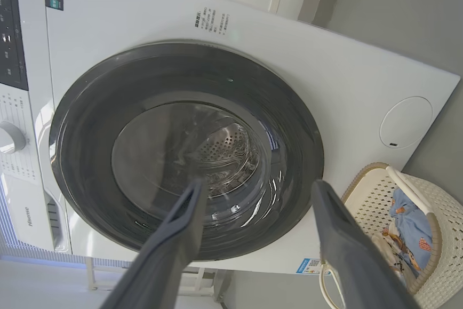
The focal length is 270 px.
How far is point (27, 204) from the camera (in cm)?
49.2
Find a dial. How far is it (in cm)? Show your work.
Location: (7, 137)
Opposite edges: (1, 122), (13, 152)
Size in the image = sqrt((13 - 1)^2 + (152 - 122)^2) = 32 px
True size: about 5.2 cm
Distance = focal length * true size / size in the image = 270 * 5.2 / 32 = 43.9 cm
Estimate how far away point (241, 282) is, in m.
1.488
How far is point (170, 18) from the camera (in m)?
0.367
